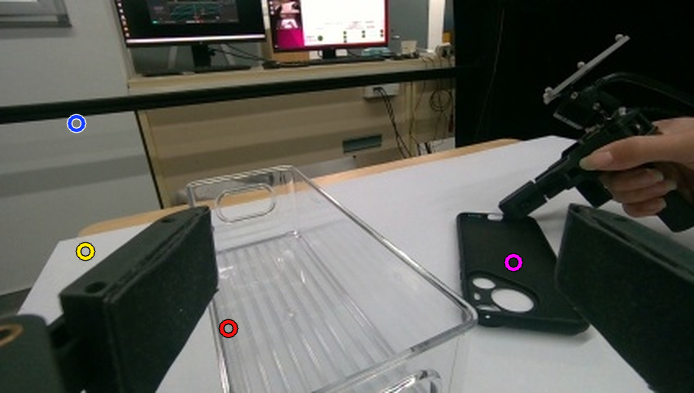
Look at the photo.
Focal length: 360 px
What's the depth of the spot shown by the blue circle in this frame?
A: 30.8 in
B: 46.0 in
B: 46.0 in
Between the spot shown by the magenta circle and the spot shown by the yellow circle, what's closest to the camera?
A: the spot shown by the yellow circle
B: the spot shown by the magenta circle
B: the spot shown by the magenta circle
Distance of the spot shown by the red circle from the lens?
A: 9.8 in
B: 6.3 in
A: 9.8 in
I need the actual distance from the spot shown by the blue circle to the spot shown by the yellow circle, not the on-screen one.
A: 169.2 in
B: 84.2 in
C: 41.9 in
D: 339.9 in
C: 41.9 in
